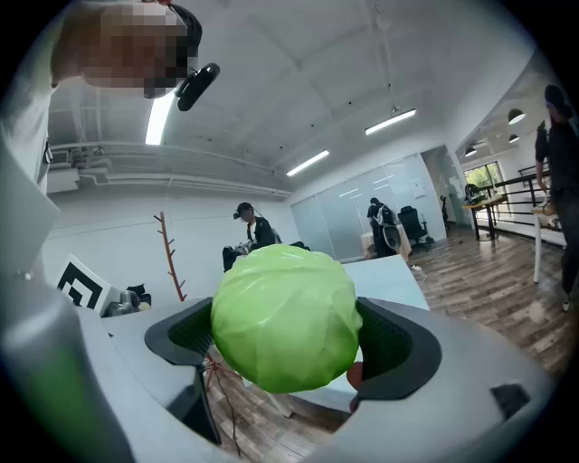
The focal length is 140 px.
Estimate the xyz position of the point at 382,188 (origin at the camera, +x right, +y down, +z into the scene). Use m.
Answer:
(2.533, -1.158, 3.219)

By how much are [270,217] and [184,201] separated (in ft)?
7.662

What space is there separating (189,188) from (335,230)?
3957 mm

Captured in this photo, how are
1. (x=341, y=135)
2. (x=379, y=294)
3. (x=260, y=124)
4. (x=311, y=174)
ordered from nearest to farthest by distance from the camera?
(x=379, y=294), (x=260, y=124), (x=341, y=135), (x=311, y=174)

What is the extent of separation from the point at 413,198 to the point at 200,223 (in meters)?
5.089

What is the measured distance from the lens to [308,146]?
3.498 metres

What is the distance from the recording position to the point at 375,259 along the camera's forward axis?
1.126m

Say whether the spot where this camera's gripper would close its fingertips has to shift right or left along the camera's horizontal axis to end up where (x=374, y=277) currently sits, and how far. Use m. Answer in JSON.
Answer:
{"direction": "right", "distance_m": 0.587}

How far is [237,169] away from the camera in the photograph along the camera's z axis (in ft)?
10.938

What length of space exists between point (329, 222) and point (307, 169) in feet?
6.373

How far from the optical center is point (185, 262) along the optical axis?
203.3 cm

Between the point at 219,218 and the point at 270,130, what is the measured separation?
2357 mm

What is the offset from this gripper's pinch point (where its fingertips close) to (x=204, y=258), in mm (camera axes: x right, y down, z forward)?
(-1620, 468, 2217)

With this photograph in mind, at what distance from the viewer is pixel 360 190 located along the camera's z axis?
11.623 ft

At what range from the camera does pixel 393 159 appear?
115.68 inches

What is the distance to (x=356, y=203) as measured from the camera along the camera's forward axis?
364.1 cm

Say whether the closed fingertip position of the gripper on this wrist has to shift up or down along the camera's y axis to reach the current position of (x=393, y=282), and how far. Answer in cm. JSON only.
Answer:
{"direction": "down", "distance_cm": 24.8}

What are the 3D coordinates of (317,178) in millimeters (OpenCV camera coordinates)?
(920, -1690, 4188)

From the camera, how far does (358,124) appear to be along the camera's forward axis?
2.855 m

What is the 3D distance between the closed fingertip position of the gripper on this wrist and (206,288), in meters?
2.762

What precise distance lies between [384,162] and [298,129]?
246.0 cm

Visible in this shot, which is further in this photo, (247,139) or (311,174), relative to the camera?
(311,174)

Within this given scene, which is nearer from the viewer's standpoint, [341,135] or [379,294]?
[379,294]

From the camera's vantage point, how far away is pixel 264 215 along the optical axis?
12.696 feet

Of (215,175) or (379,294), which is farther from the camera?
(215,175)

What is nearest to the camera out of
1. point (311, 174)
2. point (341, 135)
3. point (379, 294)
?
point (379, 294)

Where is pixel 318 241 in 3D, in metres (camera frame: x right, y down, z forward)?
(0.955, 0.360, 4.351)
